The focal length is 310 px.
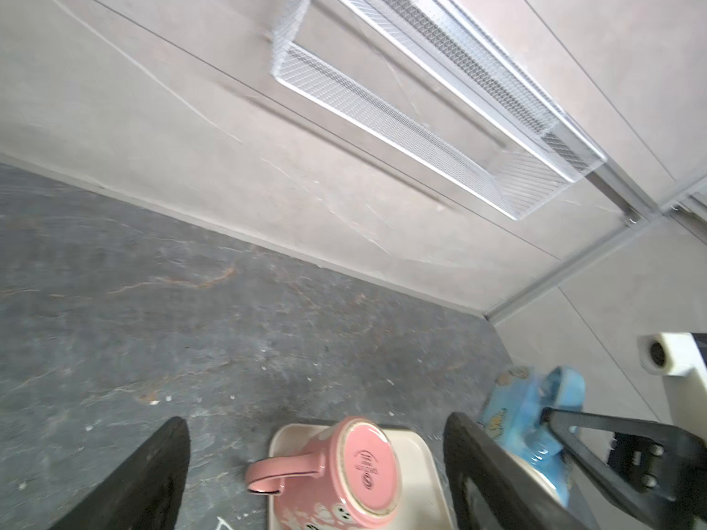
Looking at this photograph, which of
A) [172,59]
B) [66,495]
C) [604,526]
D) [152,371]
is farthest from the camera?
[604,526]

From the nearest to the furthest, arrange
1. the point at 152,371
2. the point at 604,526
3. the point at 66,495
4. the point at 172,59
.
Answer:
the point at 66,495 → the point at 152,371 → the point at 172,59 → the point at 604,526

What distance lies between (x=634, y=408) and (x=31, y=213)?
3.641 feet

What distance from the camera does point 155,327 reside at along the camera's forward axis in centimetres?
36.5

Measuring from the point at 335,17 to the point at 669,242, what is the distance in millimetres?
822

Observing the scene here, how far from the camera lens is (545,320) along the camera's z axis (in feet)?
2.95

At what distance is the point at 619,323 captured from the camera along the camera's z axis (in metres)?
0.78

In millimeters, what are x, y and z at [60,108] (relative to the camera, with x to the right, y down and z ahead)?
(-382, -191, 362)

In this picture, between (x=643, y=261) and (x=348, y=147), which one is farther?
(x=643, y=261)

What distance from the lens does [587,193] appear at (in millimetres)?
710

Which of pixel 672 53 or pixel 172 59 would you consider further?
pixel 672 53

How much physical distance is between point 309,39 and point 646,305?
2.792 feet

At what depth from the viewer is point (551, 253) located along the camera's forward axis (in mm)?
840

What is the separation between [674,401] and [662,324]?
583 millimetres

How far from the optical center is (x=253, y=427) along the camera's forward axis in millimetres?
373

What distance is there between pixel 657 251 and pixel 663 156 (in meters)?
0.20

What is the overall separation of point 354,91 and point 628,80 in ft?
1.48

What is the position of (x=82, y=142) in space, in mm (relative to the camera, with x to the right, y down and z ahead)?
(-382, -162, 396)

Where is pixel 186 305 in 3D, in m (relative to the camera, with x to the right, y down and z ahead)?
(-0.229, 0.052, 0.405)

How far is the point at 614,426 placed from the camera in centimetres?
26.8

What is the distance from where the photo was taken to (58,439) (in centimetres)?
25.9

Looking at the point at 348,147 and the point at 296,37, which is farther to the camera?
the point at 348,147

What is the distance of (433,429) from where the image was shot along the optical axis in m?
0.56
